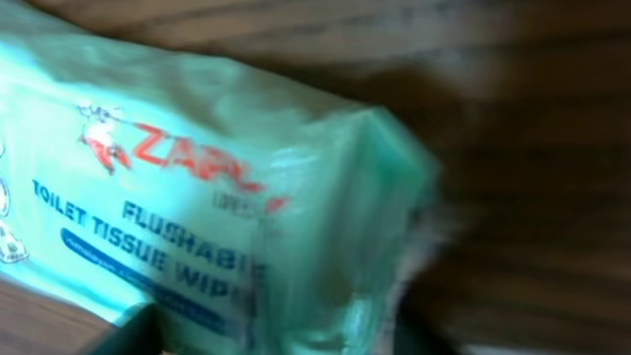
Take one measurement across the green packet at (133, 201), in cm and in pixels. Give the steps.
Real span ≈ 6.3 cm
Opposite edges: (98, 314), (181, 53)
Apparent span = √((181 − 98)² + (314 − 53)²) = 274 px
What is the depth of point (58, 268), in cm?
10.1
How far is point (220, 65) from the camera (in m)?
0.09
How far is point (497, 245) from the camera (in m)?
0.08
